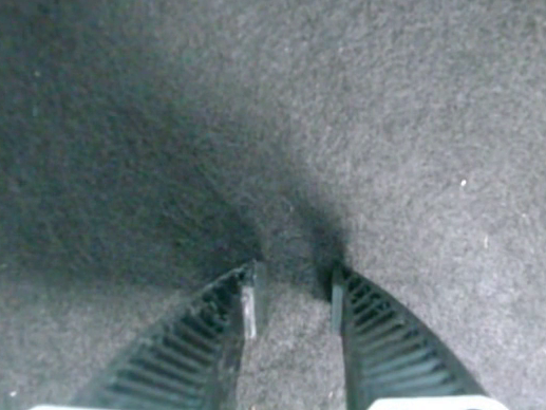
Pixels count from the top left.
sensor-to-surface at x=369, y=353 distance (m): 0.095
the surface at x=189, y=137 depth estimate (m): 0.115
depth at the surface at x=162, y=99 (m): 0.113
measured depth of the surface at x=516, y=364 (m): 0.129
